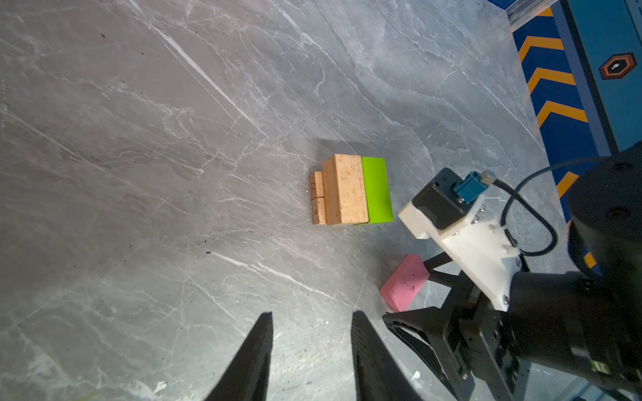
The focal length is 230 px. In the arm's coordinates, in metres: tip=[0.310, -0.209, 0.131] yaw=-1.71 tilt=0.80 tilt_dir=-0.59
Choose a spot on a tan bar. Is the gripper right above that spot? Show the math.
Tan bar: pixel (347, 189)
Going straight down, the gripper lands at: (255, 289)
Error right in the picture ≈ 0.068 m
Error up in the picture ≈ 0.081 m
Picture right, in the arm's axes = (cos(yaw), sin(yaw)) = (cos(-1.71), sin(-1.71)) = (-0.139, -0.990)
Picture up, in the arm's axes = (-sin(yaw), cos(yaw)) = (0.990, -0.139)
Move = error right · picture right + error up · picture up = 0.068 · (-0.139, -0.990) + 0.081 · (0.990, -0.139) = (0.071, -0.079) m
New position = tip + move = (0.310, -0.209) + (0.071, -0.079) = (0.381, -0.288) m
Length of the move = √(0.071² + (-0.079)²) = 0.106 m
Lined up (within 0.02 m)? 0.106 ≥ 0.02, so no
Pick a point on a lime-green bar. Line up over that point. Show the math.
Lime-green bar: pixel (377, 189)
Going straight down, the gripper lands at: (255, 289)
Error right in the picture ≈ 0.102 m
Error up in the picture ≈ 0.085 m
Picture right, in the arm's axes = (cos(yaw), sin(yaw)) = (cos(-1.71), sin(-1.71)) = (-0.139, -0.990)
Picture up, in the arm's axes = (-sin(yaw), cos(yaw)) = (0.990, -0.139)
Move = error right · picture right + error up · picture up = 0.102 · (-0.139, -0.990) + 0.085 · (0.990, -0.139) = (0.070, -0.113) m
New position = tip + move = (0.310, -0.209) + (0.070, -0.113) = (0.380, -0.322) m
Length of the move = √(0.070² + (-0.113)²) = 0.133 m
Lined up before moving (within 0.02 m)? 0.133 ≥ 0.02, so no
